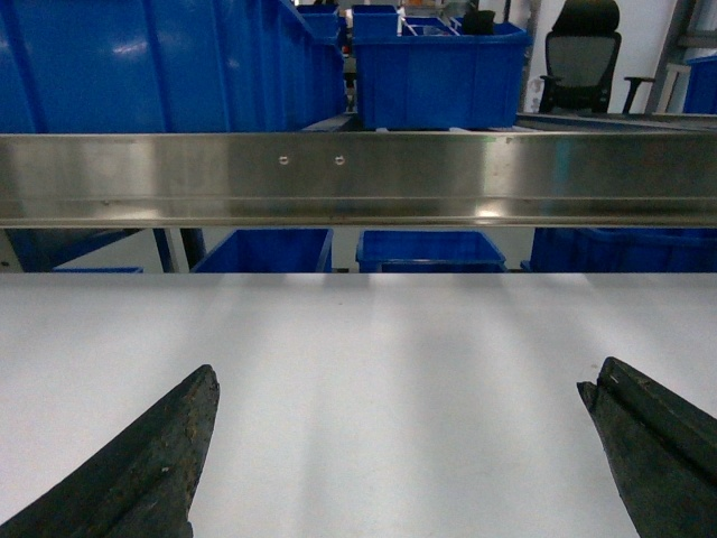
Query: Check which of the point at (466, 72) and the point at (139, 25) is farther from the camera.
Result: the point at (466, 72)
Query: How far away from the viewer does the point at (503, 515) sit? Round it.
Result: 30 cm
Query: What's the depth to the point at (306, 326)? Round it.
Result: 48 cm
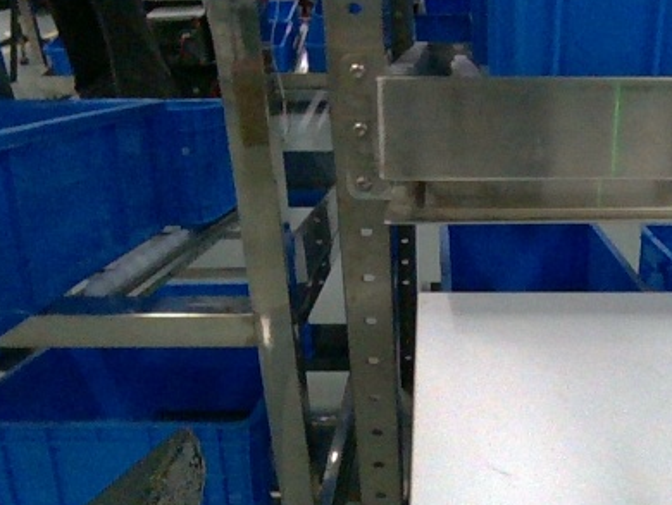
Query: Check which of the point at (436, 333) and the point at (379, 302) is farther from the camera.
Result: the point at (379, 302)
Query: How far away from the viewer does the point at (6, 149) sit? Round it.
Result: 64 cm
Query: What's the depth to the point at (383, 276)? Round it.
Result: 69 cm
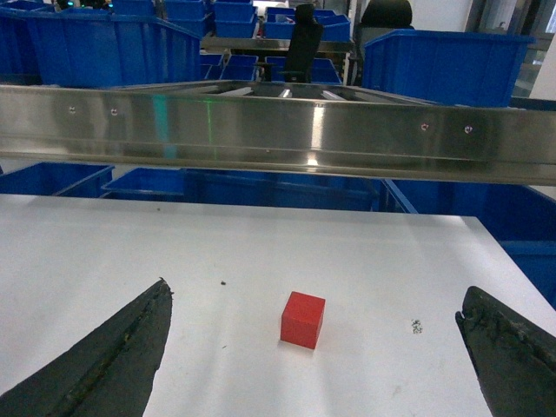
Query: Check which of the point at (401, 307) and the point at (392, 82) is farther from the camera.
Result: the point at (392, 82)
Query: How far away from the viewer does the point at (53, 76) sit? Round it.
Result: 93 cm
Query: What's the depth to the point at (90, 233)? Round it.
Result: 49 cm
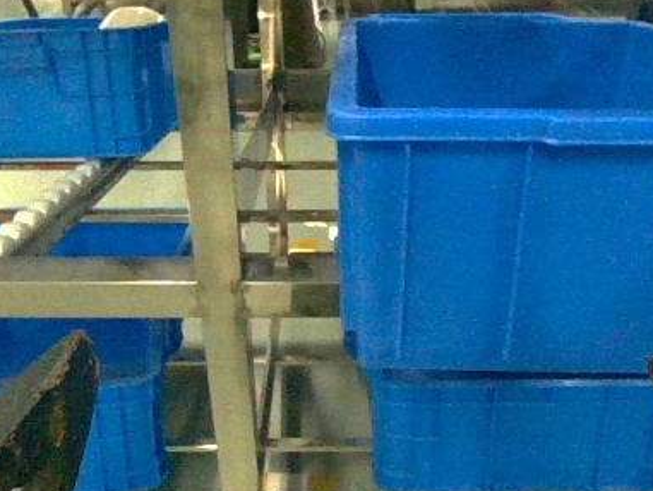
Query: Check which of the point at (509, 364) and the point at (295, 84) is farther from the camera.
Result: the point at (295, 84)
Query: How far away from the viewer does the point at (439, 344) sit? Round it.
Result: 44 cm
Query: What's the depth to the point at (21, 414)? Round it.
Result: 8 cm
